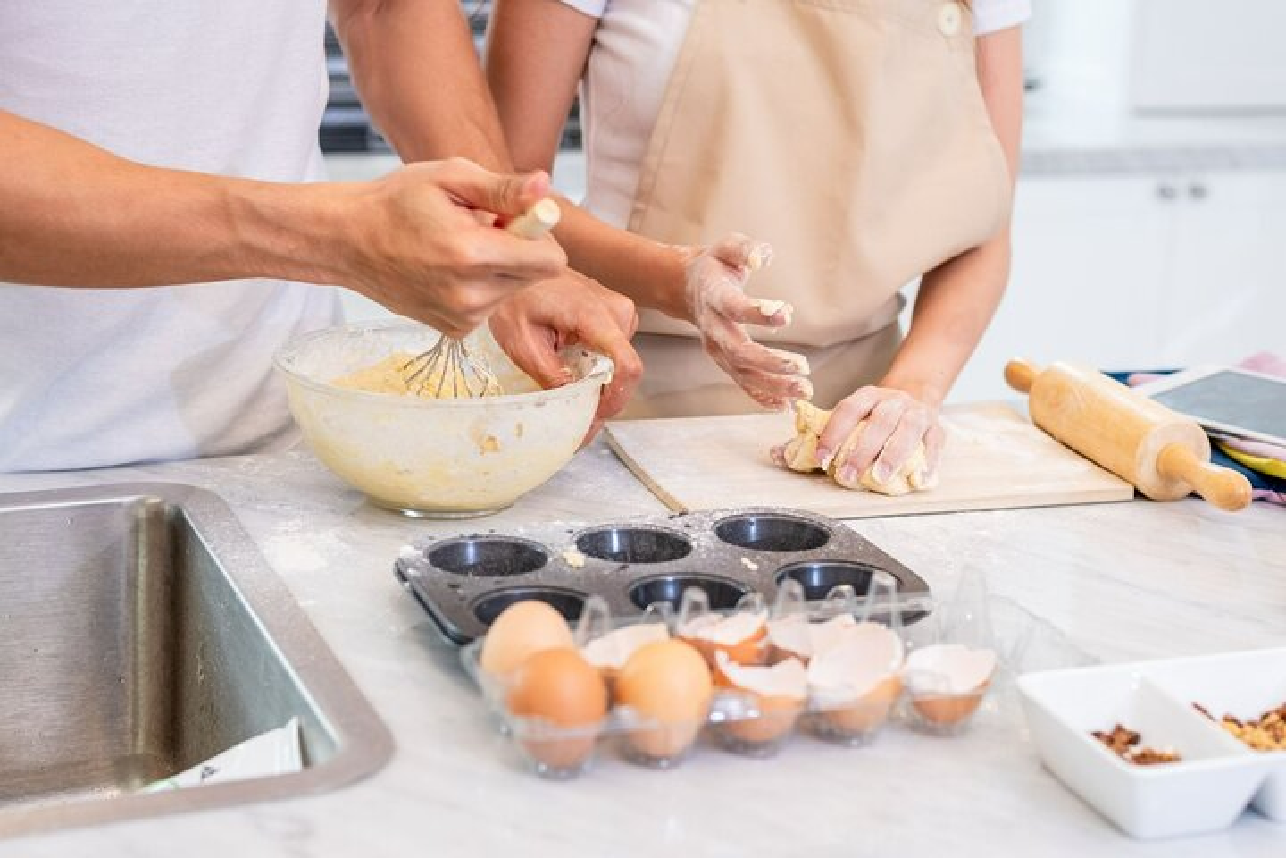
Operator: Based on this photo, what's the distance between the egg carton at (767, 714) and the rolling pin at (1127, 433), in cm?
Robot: Approximately 45.0cm.
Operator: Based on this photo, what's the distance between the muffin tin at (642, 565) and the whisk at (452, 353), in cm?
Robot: Approximately 21.5cm.
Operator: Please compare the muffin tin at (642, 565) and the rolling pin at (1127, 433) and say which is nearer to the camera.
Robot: The muffin tin is closest.
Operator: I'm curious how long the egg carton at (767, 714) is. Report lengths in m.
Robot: Around 0.262m, longest side.
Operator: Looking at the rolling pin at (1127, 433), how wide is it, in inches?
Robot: I'd say 1.8in.
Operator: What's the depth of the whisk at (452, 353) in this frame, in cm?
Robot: That's 144.4cm.
